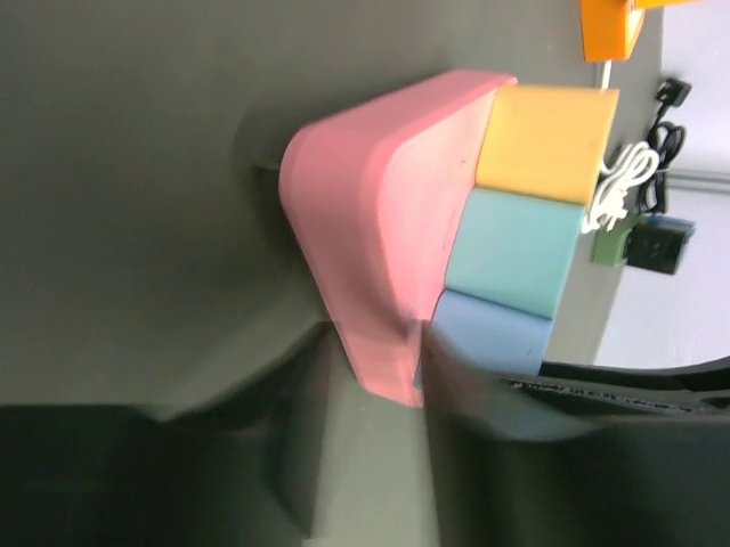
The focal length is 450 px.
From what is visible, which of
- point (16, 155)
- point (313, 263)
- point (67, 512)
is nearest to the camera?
point (67, 512)

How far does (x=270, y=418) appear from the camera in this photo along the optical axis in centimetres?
7.2

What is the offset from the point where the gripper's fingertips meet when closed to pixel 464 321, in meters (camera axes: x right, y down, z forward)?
(0.035, -0.001, 0.019)

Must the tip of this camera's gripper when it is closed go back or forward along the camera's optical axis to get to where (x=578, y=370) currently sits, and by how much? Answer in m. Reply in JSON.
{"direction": "forward", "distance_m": 0.026}

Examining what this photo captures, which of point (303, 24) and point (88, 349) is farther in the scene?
point (303, 24)

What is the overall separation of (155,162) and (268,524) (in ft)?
0.295

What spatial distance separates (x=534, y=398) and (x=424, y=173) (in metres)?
0.082

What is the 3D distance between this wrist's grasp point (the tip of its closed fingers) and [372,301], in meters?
0.015

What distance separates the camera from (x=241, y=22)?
123 millimetres

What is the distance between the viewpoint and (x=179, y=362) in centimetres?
13.3

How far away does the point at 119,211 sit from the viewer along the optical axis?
0.110 m

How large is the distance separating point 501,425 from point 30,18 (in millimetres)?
117

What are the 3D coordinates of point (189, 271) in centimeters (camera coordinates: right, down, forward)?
(-5.2, -0.1, 12.9)

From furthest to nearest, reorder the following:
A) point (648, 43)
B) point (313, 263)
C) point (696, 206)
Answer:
1. point (696, 206)
2. point (648, 43)
3. point (313, 263)

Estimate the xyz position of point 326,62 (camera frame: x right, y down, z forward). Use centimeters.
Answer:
(-1.5, -7.2, 15.0)

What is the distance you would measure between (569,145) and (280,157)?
0.100 meters

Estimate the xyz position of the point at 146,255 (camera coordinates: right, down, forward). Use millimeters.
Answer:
(-60, -5, 118)

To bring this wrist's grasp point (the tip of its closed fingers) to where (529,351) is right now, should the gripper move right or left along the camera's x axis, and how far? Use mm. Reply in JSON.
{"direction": "right", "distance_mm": 57}

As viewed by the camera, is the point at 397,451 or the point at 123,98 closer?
the point at 123,98

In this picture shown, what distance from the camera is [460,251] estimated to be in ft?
0.554

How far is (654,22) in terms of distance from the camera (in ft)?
1.760

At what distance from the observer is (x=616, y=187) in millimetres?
469

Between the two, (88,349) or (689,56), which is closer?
(88,349)

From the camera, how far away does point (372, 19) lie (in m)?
0.162

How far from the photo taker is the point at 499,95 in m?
0.165

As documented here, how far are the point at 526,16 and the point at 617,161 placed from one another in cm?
32.1

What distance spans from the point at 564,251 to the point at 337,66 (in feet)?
0.338
